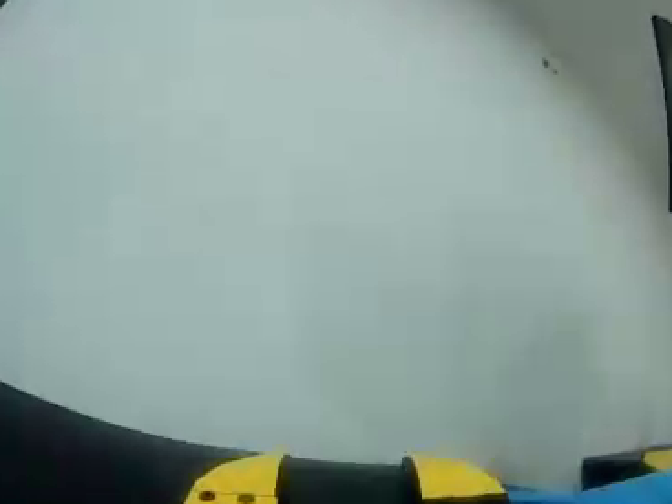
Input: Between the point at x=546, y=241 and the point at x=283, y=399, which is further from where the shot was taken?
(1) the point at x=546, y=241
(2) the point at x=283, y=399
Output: 1
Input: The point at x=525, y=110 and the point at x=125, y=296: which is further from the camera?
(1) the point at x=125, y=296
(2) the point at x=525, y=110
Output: 2
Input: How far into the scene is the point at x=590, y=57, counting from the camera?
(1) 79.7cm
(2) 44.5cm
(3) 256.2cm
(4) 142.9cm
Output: 4
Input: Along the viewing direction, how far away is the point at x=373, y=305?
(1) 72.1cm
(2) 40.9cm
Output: 1
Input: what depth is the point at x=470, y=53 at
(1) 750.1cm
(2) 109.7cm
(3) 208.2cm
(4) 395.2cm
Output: 2
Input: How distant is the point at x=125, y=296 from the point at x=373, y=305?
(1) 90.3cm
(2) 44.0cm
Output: 2
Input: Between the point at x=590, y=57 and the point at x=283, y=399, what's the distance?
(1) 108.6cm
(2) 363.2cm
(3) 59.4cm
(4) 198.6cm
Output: 4
